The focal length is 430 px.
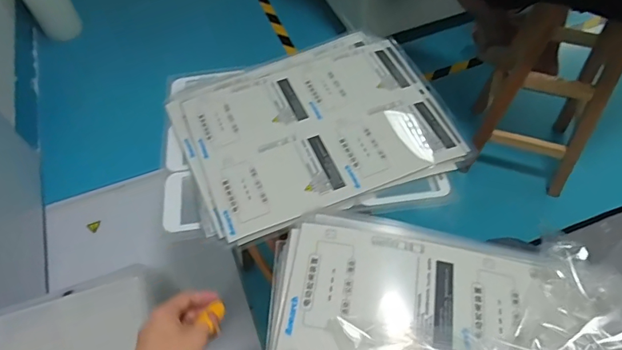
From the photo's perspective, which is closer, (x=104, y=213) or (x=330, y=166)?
(x=330, y=166)

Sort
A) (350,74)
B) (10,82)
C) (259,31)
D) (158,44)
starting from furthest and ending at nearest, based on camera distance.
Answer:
(158,44) > (259,31) > (10,82) > (350,74)

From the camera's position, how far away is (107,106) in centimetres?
210.5

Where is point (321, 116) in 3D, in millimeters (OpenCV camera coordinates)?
(16, -92, 690)

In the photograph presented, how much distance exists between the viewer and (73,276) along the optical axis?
132.0 cm

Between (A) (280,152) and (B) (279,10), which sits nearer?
(A) (280,152)

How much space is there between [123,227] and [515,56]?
1234mm

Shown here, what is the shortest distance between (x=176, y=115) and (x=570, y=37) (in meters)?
1.08

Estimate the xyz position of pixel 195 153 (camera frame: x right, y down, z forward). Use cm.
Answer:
(-17.6, -3.3, 66.4)

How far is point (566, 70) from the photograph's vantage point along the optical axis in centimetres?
123.7

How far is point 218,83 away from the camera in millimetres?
746

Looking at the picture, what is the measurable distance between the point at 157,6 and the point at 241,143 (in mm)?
1618

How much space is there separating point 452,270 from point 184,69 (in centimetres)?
179.4

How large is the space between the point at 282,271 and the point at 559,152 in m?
1.05

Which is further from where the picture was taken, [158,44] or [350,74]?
[158,44]

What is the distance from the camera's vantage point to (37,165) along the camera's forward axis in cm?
145.5

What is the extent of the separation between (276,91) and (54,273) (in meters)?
1.01

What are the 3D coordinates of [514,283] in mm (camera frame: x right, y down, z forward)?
(231, 123, 493)

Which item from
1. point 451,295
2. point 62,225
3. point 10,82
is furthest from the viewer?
point 10,82

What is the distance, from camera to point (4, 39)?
157.7 centimetres

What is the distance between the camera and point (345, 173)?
0.63 m

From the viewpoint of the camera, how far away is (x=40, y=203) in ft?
4.53

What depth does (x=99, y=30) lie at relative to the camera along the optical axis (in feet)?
6.41
